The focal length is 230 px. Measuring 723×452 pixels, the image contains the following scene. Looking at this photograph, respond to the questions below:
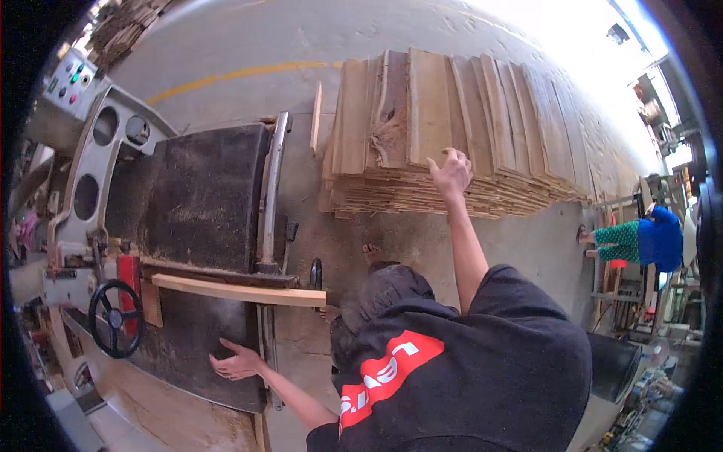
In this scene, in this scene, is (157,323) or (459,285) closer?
(459,285)

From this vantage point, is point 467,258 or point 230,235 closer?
point 467,258

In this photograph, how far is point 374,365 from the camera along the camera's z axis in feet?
0.990

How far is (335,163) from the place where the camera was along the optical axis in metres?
0.722

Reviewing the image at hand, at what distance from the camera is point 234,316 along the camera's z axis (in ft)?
1.694

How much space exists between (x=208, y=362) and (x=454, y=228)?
2.400 ft

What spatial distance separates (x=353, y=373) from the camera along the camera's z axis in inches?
13.64

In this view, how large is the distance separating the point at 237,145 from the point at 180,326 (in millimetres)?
560

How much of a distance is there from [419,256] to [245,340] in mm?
1148

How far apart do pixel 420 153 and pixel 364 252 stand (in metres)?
0.871

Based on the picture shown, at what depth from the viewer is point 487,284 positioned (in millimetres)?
318

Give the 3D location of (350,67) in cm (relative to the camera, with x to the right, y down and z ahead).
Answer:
(-3.9, -64.2, 71.0)

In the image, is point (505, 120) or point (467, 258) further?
point (505, 120)

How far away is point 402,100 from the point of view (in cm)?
64.5

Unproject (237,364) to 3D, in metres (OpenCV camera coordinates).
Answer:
(-0.328, 0.338, 0.480)

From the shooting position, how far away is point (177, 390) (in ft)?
1.511

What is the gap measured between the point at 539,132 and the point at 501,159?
0.237m

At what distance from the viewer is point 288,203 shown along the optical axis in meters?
1.431

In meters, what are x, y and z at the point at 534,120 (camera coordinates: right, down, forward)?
(0.607, -0.407, 0.565)

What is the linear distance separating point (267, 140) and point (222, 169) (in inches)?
6.63

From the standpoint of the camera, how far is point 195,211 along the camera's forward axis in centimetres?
53.6
